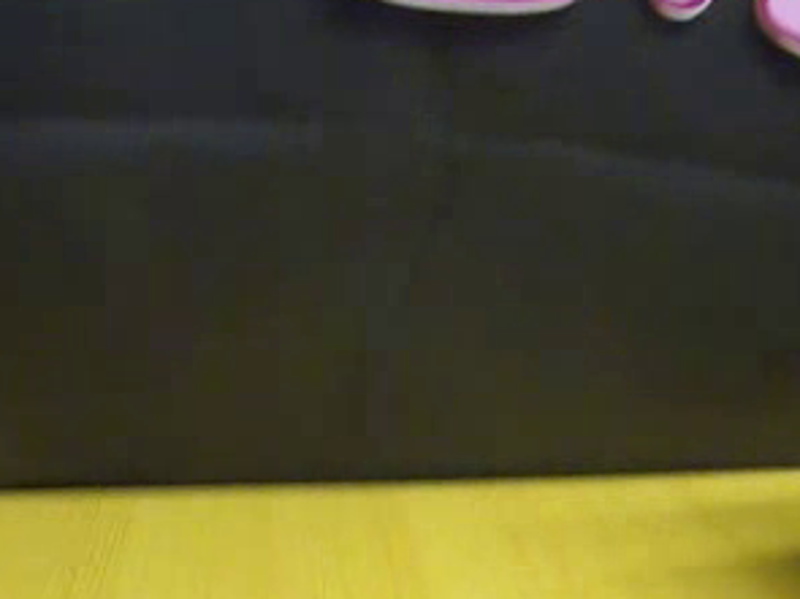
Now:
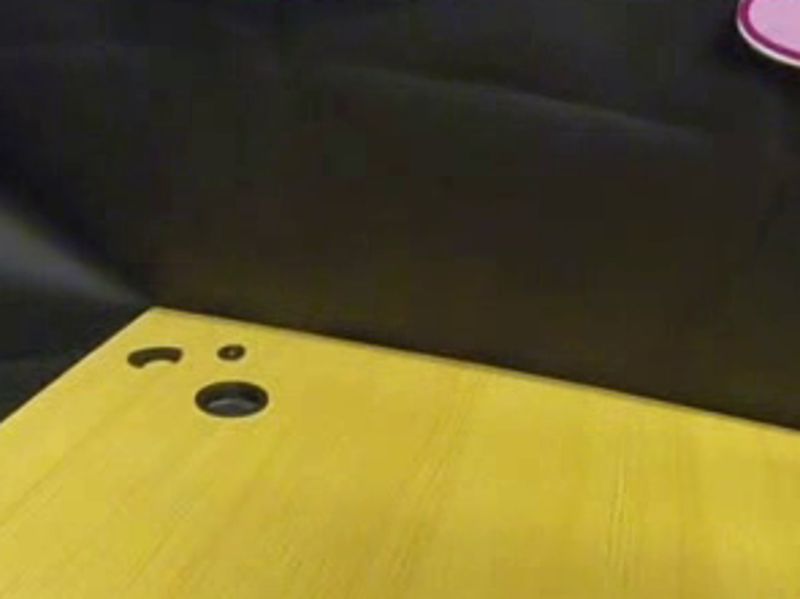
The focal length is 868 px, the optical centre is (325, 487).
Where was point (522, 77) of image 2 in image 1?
[64, 97]
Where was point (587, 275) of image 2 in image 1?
[210, 345]
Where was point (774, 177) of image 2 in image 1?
[429, 164]
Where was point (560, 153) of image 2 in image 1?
[135, 190]
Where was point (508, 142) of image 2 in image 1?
[64, 189]
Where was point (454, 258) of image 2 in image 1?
[37, 359]
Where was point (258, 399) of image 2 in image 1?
out of view
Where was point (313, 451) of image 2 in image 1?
out of view
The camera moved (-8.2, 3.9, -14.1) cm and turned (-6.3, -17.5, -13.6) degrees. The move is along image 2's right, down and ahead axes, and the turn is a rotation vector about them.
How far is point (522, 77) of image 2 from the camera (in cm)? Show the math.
Same point in image 1: (64, 97)
Lens distortion: too large to triangulate
Estimated depth ≈ 48.1 cm
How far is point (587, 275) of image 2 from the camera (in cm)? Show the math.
Same point in image 1: (210, 345)
Lens distortion: too large to triangulate
Estimated depth ≈ 57.8 cm
